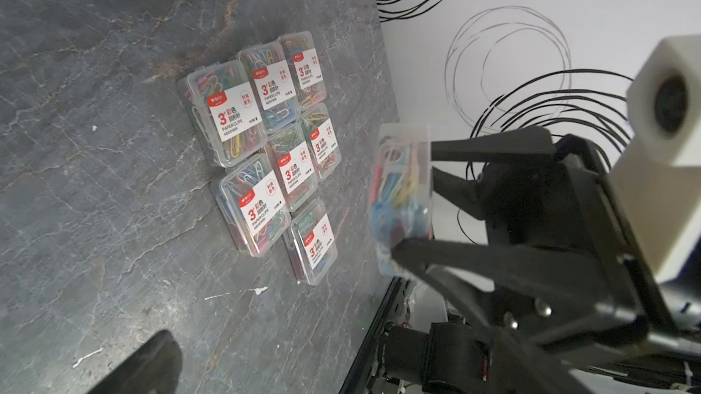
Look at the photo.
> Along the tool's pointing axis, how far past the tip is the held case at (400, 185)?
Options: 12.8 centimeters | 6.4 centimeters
6.4 centimeters
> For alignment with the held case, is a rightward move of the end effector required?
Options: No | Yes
Yes
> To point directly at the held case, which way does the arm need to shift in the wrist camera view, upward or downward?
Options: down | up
up
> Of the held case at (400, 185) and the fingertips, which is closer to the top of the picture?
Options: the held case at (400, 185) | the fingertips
the held case at (400, 185)
